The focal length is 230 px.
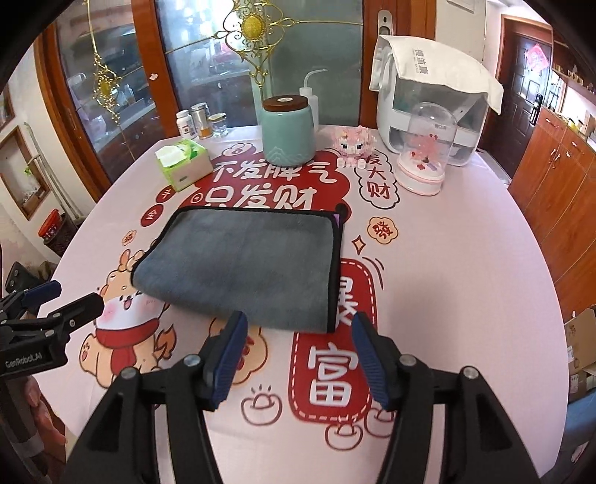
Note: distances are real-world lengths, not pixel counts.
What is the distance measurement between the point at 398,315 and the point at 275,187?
0.306 meters

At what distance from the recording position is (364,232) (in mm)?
336

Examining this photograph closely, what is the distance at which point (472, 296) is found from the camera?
0.259m

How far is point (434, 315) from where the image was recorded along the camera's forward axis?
0.824ft

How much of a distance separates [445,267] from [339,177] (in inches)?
10.07

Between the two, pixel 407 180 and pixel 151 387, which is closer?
pixel 151 387

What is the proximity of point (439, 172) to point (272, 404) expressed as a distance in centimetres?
46.3

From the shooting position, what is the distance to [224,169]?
1.541 feet

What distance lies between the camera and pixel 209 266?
0.984ft

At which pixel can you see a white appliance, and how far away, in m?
(428, 97), 0.348 m

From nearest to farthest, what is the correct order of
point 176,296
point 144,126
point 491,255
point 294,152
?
1. point 176,296
2. point 491,255
3. point 294,152
4. point 144,126

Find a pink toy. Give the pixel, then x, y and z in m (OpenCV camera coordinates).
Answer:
(354, 143), at (0.109, -0.220, 0.400)

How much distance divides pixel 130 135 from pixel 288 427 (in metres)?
1.807

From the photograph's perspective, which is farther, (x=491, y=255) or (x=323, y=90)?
(x=323, y=90)

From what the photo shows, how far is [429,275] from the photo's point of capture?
0.935 ft

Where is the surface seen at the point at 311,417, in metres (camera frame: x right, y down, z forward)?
(0.013, 0.169, 0.195)

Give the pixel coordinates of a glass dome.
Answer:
(425, 149)

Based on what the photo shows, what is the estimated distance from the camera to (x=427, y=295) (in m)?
0.268

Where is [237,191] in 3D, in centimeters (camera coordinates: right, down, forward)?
(-11.8, -12.4, 41.4)

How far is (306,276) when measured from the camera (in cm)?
27.9

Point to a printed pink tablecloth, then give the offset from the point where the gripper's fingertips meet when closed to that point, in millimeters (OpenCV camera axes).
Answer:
(466, 279), offset (251, 0, 146)
